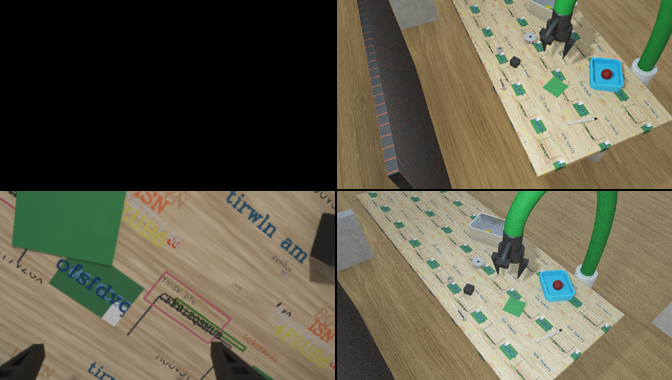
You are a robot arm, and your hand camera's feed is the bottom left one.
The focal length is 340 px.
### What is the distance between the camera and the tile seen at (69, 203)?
approximately 0.219 meters

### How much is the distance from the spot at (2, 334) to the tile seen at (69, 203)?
approximately 0.112 meters

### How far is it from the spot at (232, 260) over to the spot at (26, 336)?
approximately 0.163 meters

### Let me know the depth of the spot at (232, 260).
approximately 0.242 meters

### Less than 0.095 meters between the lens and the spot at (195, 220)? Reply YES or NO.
NO

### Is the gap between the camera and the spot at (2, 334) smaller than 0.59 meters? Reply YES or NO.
YES

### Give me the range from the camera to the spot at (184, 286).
approximately 0.247 meters

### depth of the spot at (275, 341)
approximately 0.267 meters

